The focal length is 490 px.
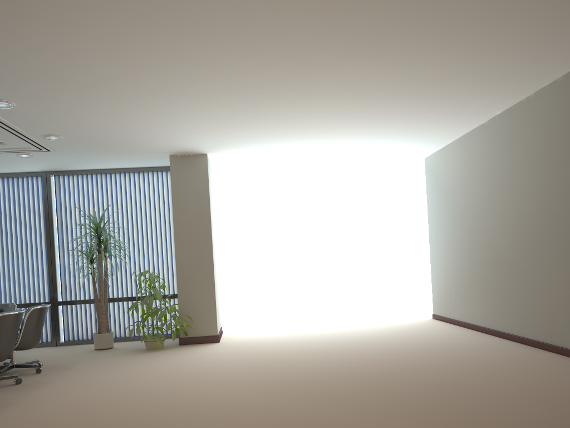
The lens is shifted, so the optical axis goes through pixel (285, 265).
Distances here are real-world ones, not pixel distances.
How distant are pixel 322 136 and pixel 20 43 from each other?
14.0 feet

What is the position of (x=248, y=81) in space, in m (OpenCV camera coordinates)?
(-0.36, -1.84, 4.89)

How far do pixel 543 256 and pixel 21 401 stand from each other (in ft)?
19.4

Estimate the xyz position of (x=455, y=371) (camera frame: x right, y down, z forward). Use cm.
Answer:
(174, 108, 502)

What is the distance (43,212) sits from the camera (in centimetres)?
866

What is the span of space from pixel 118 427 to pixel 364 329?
5.36 m

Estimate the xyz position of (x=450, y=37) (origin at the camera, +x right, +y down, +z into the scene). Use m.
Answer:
(1.40, -1.94, 4.17)

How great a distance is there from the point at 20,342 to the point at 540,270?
6358 millimetres

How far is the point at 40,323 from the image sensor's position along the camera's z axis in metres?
6.27

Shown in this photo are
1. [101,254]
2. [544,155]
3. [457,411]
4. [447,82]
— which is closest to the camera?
[457,411]

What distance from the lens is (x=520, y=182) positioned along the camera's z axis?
6.17 metres

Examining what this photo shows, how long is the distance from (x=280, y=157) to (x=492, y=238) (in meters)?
3.70

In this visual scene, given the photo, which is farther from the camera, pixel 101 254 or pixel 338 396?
pixel 101 254

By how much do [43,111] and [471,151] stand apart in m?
5.83

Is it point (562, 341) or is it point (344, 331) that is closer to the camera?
point (562, 341)

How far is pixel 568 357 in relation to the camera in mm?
5382

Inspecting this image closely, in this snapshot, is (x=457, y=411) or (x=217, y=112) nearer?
(x=457, y=411)

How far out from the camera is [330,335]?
7942 millimetres

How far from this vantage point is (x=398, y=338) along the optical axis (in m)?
7.29

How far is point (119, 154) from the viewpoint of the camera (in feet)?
25.0

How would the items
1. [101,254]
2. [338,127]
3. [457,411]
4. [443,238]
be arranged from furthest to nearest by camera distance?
[443,238] > [101,254] > [338,127] > [457,411]

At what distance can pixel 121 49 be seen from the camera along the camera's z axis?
4.03m

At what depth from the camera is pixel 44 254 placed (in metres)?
8.61
